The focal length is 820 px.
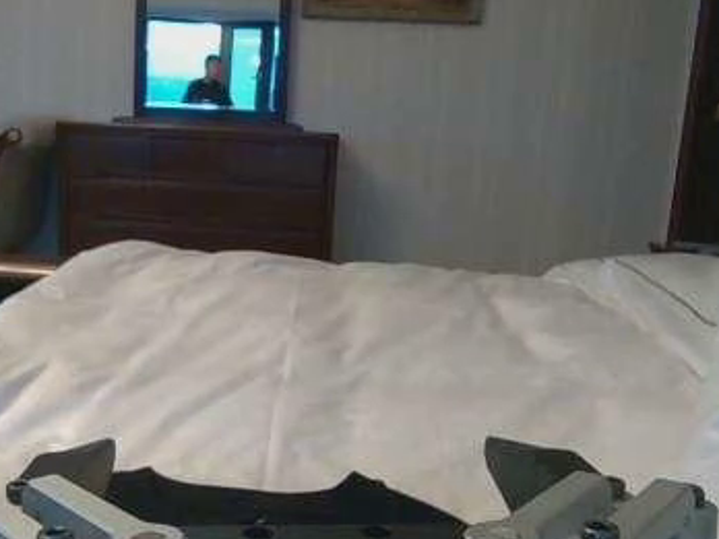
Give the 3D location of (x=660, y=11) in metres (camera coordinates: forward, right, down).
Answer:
(3.651, 1.266, -1.102)

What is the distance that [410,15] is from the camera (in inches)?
140.71

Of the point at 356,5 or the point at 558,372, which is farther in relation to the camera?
the point at 356,5

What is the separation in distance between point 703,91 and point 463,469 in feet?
10.517

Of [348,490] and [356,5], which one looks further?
[356,5]

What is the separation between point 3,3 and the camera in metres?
3.430

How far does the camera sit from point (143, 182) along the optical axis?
124.98 inches

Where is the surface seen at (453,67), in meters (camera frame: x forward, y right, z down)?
(3.630, 0.398, -0.882)

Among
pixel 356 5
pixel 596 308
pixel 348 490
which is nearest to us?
pixel 348 490

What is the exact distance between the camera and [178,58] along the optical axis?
3511 mm

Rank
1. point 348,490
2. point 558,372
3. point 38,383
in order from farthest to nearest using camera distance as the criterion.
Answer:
point 558,372, point 38,383, point 348,490

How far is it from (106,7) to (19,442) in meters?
3.099

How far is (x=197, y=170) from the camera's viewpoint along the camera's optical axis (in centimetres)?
317.6

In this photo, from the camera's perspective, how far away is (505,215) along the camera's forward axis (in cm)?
376.0

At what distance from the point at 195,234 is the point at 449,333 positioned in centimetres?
211.7

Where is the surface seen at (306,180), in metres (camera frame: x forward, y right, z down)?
(3.207, -0.213, -0.349)

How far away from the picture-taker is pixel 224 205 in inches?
126.03

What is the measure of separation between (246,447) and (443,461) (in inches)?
7.44

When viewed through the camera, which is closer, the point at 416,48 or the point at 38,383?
the point at 38,383

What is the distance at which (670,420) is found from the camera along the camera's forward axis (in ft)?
3.181

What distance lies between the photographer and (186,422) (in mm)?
830

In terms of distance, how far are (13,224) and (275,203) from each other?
42.16 inches

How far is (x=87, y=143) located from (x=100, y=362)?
2.368 meters
